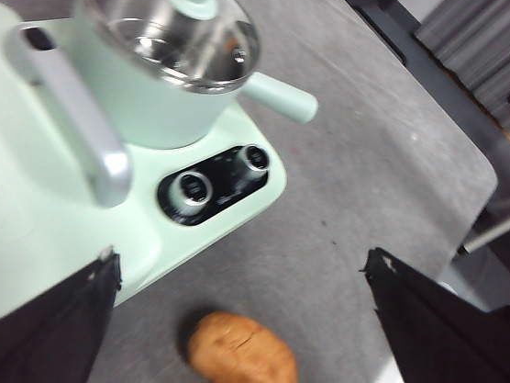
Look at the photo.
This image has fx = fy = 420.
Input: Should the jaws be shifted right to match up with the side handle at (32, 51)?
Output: no
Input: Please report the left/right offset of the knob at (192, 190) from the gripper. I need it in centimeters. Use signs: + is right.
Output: -4.5
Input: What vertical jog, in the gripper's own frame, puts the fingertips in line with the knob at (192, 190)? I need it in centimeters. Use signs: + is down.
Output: 7.1
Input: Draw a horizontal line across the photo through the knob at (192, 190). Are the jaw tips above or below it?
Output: below
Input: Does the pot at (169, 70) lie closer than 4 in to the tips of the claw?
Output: no
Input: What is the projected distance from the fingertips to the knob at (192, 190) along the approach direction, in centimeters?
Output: 21.0
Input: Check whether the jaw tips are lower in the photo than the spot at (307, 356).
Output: no
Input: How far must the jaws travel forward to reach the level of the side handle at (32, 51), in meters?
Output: 0.181
